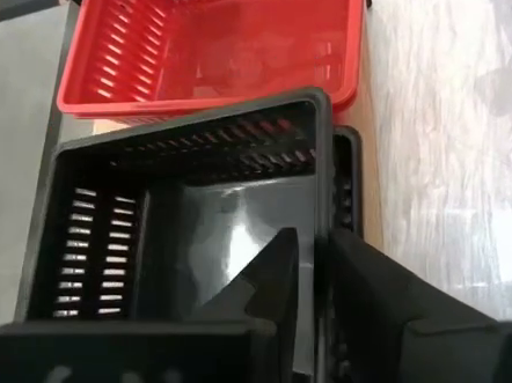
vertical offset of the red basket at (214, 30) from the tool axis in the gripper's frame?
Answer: 6.4 cm up
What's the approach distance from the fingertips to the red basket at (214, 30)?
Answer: approx. 21.3 cm
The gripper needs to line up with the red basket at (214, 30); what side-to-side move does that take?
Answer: 6.1 cm left
